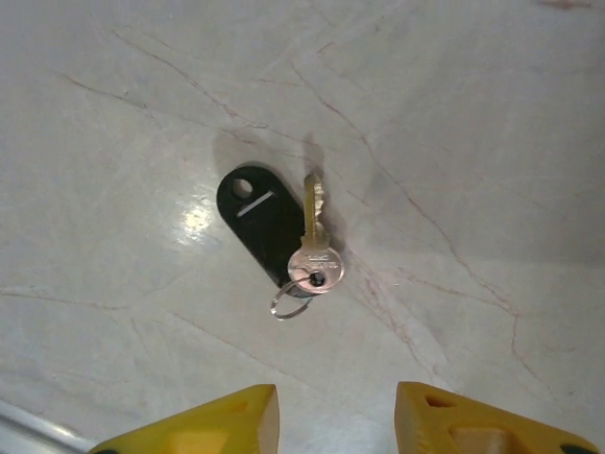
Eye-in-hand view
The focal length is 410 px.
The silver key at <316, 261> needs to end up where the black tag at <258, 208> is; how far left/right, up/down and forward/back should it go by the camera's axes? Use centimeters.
left: 1.8, up: 1.7 and back: 0.4
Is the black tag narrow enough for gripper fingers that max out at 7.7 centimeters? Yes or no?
Yes.
